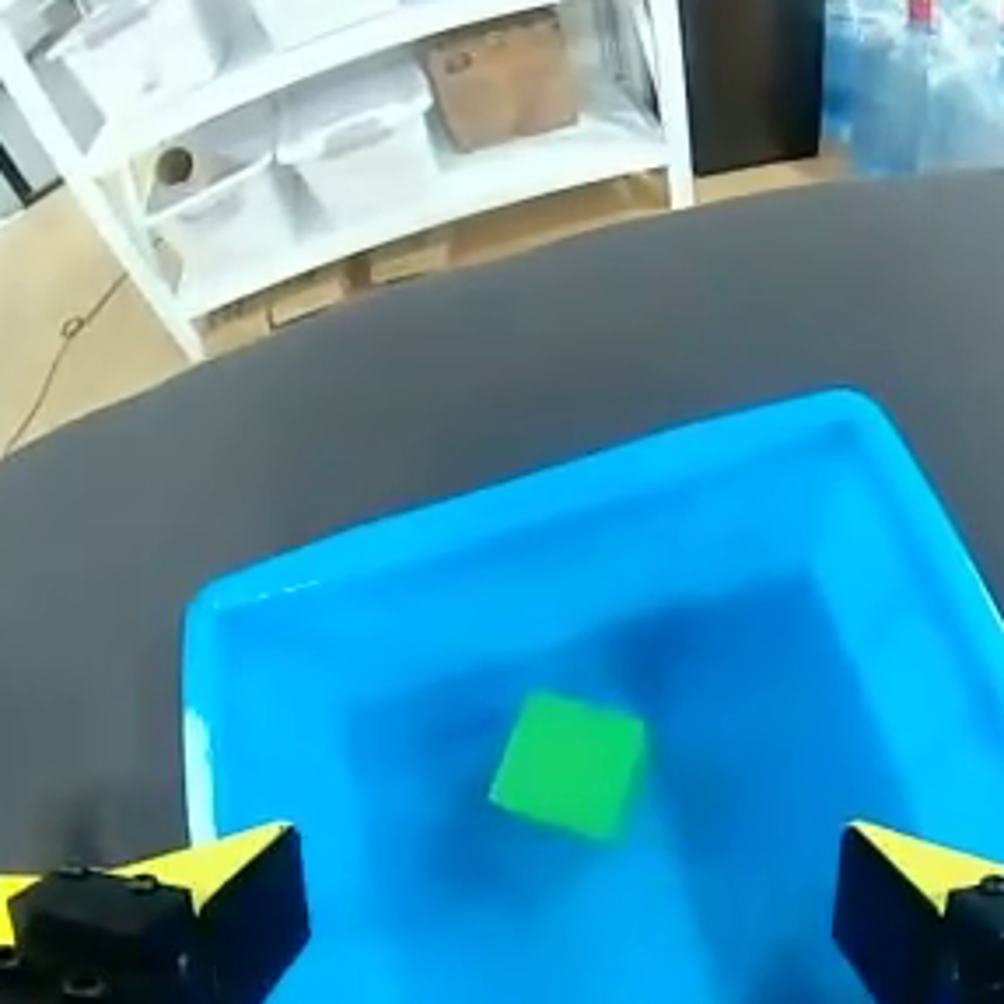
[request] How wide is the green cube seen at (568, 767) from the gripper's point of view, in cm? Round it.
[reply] 3
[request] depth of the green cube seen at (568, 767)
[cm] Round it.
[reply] 17
